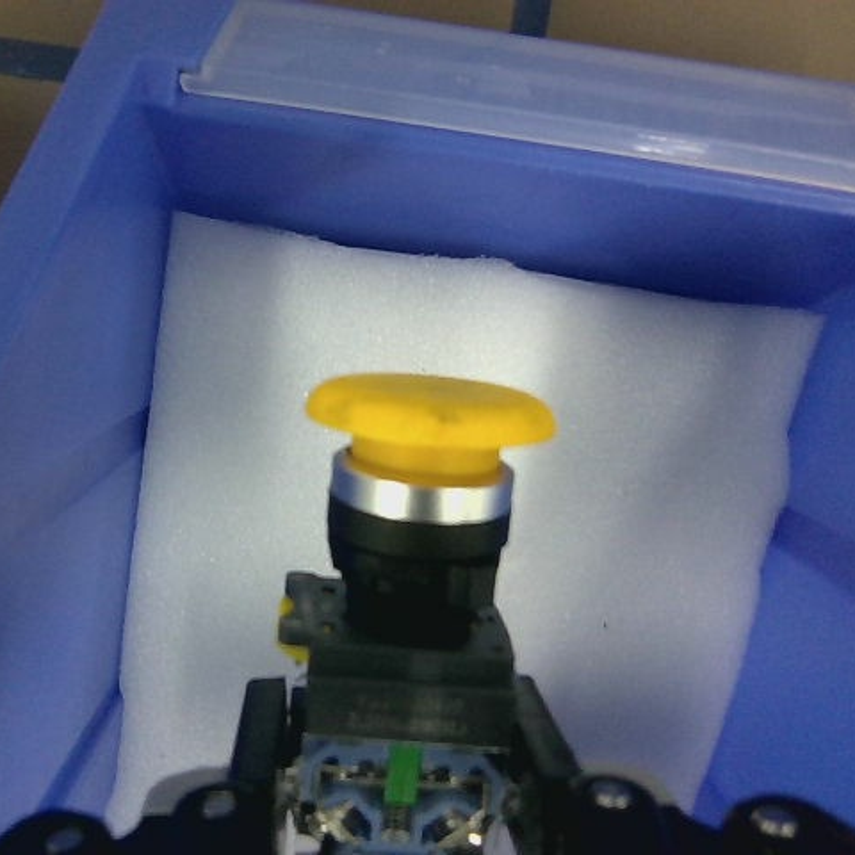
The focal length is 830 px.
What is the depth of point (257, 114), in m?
0.17
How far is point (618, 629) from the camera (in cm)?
22.9
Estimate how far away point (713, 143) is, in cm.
17.7
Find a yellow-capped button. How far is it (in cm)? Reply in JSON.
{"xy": [421, 428], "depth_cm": 13.3}
